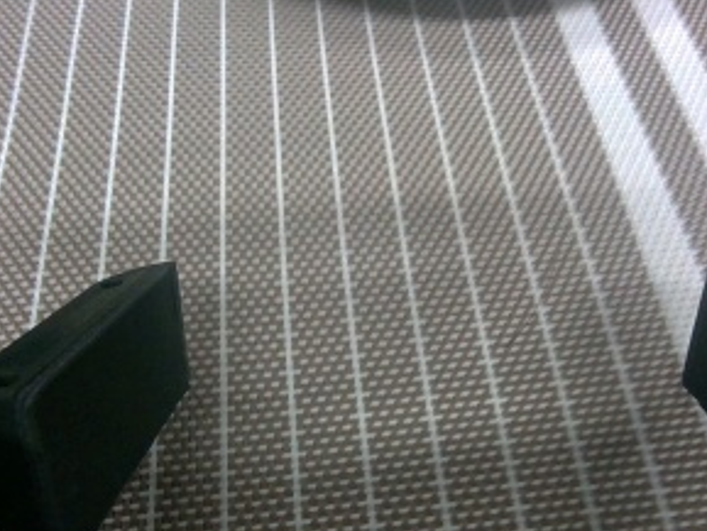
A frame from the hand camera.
The placemat at (407, 277) has a depth from the camera of 4.3 inches.
By my estimate, the spot at (642, 62) is 5.2 inches from the camera.
The distance of the spot at (267, 404) from the placemat at (407, 277) is about 1.5 inches.
